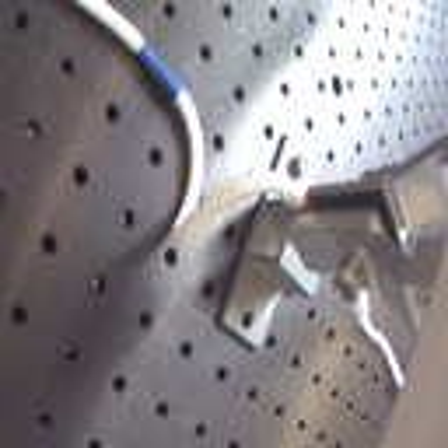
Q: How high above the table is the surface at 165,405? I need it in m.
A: about 0.000 meters
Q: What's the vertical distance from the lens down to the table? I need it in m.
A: about 0.148 meters
